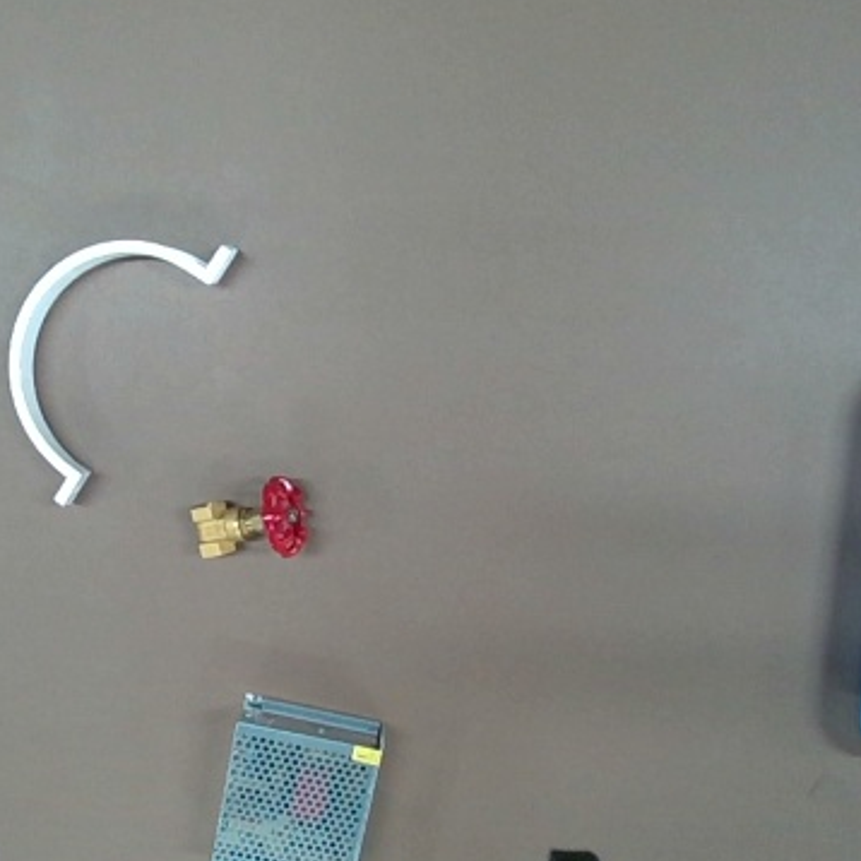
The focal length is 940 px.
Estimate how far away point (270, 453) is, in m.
0.622
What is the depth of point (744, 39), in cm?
56.2
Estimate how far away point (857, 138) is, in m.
0.569
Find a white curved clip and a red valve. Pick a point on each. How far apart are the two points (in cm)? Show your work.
White curved clip: pixel (46, 292), depth ≈ 59.2 cm
Red valve: pixel (287, 513), depth ≈ 58.8 cm
Gap across the image ≈ 20.9 cm
Depth gap = 59.2 - 58.8 = 0.4 cm
Distance = sqrt(gap across the image^2 + depth gap^2) = sqrt(20.9^2 + 0.4^2) = 20.9 cm
